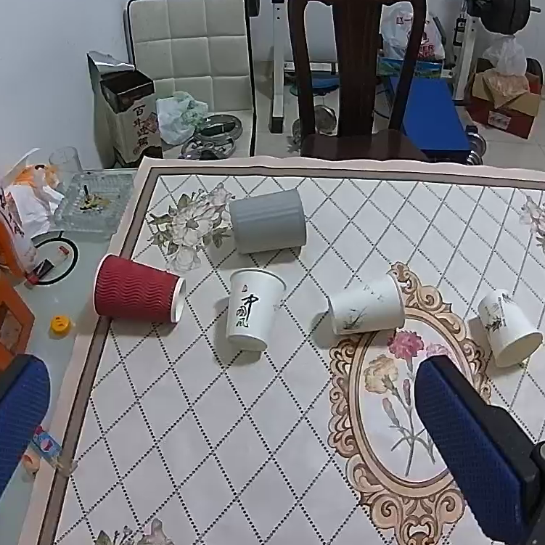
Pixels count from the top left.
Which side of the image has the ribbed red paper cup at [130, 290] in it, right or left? left
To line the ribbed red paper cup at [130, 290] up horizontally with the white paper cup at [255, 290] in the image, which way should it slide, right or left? right
